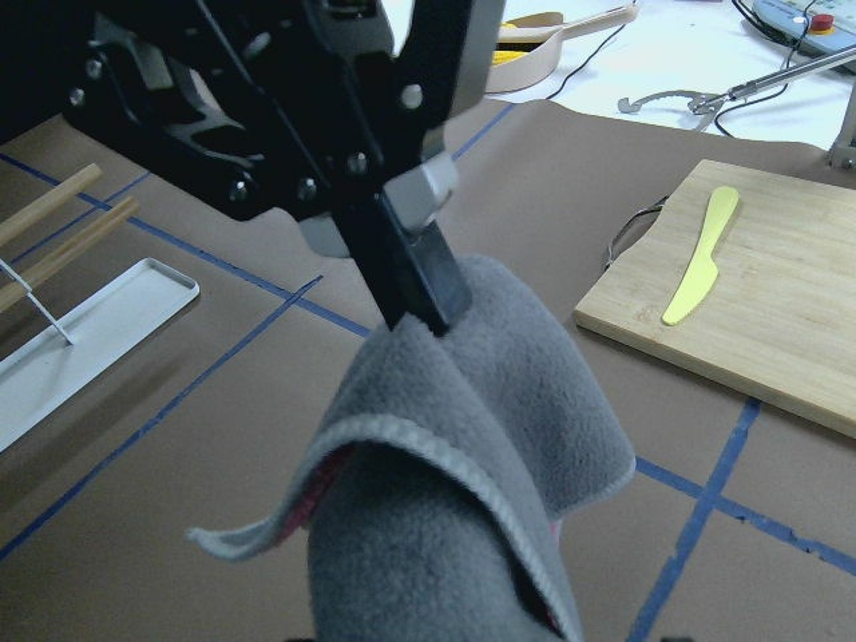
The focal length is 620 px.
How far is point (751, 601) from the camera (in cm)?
33.8
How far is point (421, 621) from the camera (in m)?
0.141
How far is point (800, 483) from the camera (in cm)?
37.8
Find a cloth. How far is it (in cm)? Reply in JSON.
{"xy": [459, 442], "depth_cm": 15.7}
